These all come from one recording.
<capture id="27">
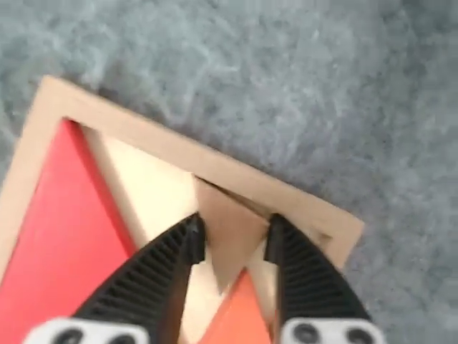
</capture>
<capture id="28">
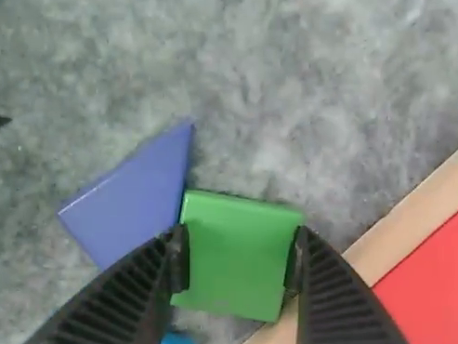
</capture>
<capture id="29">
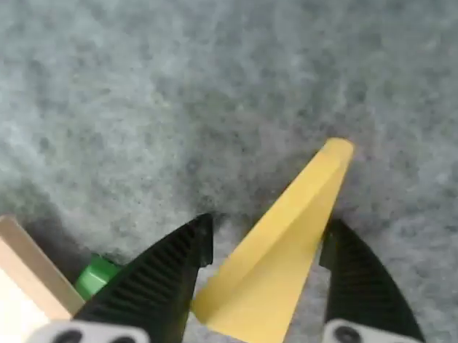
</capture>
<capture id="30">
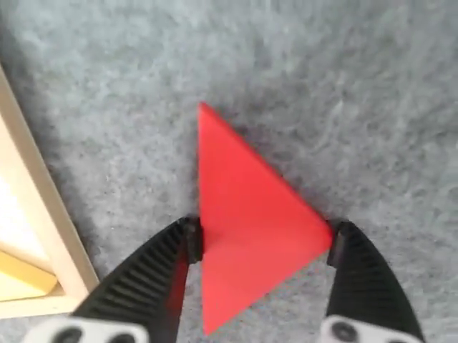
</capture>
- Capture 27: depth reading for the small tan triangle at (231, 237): 0.121 metres.
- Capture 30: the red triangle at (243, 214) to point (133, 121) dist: 0.048 metres.
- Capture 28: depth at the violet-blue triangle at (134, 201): 0.121 metres.
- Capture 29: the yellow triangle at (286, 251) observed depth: 0.102 metres.
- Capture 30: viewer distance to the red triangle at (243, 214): 0.110 metres.
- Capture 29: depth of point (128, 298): 0.085 metres.
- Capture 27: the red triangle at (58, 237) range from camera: 0.113 metres.
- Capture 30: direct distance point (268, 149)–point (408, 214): 0.056 metres.
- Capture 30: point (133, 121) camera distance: 0.106 metres.
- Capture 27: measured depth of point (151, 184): 0.119 metres.
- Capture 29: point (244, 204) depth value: 0.114 metres.
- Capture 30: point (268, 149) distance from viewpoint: 0.108 metres.
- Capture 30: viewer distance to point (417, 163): 0.107 metres.
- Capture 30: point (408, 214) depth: 0.115 metres.
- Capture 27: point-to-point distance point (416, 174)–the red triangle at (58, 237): 0.134 metres.
